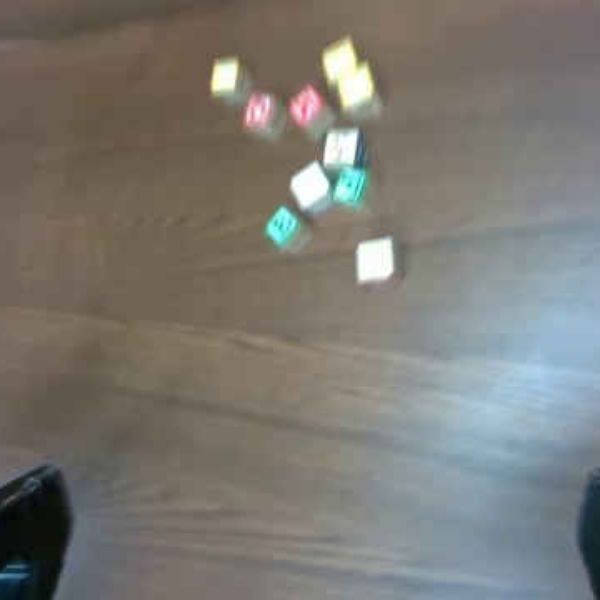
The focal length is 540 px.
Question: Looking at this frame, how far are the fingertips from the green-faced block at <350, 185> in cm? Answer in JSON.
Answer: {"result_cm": 40.4}

